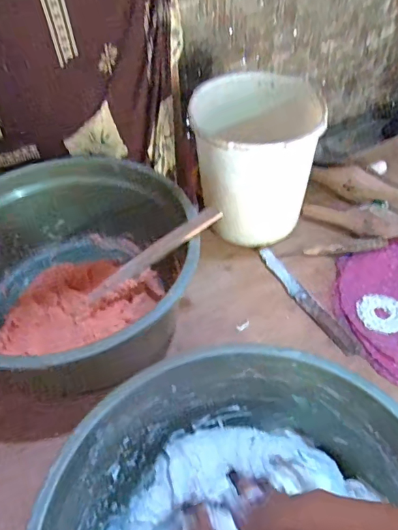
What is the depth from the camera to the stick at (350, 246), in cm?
89.6
